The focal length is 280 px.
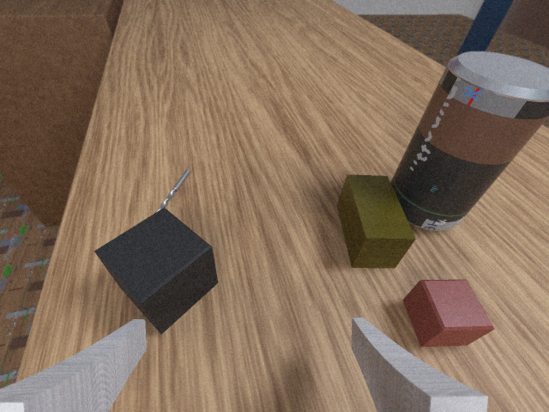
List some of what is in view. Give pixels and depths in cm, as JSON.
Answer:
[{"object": "can", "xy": [469, 136], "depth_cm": 17.6}, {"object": "block", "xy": [373, 222], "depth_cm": 19.3}, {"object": "cube", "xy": [446, 313], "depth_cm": 15.9}]

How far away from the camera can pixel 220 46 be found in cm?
51.3

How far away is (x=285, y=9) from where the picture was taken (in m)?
0.725

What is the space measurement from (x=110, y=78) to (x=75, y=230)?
280 millimetres

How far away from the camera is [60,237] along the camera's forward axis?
213 millimetres

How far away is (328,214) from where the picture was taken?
0.246m

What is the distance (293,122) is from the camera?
348 millimetres

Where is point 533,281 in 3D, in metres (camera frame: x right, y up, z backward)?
(0.195, -0.057, -0.212)

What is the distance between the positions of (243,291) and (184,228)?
6.0 cm

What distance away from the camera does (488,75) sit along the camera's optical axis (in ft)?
0.530

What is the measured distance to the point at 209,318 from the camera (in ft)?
0.587

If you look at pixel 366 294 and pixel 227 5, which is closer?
pixel 366 294

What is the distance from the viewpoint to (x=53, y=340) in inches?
6.48

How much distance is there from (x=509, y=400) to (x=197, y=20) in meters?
0.751

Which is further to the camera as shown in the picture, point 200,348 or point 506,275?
point 506,275

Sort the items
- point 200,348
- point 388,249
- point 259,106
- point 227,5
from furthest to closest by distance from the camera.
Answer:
point 227,5 → point 259,106 → point 388,249 → point 200,348

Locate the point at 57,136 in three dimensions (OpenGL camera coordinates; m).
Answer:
(-0.761, 0.245, -0.989)

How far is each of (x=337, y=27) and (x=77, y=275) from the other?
70.2 cm
